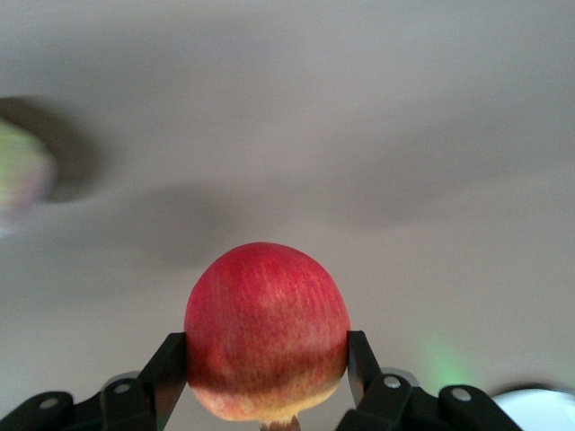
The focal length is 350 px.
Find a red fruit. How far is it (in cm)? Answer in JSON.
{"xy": [266, 325], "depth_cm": 12.8}
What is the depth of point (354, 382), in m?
0.132
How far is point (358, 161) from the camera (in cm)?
26.8
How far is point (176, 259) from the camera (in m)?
0.307
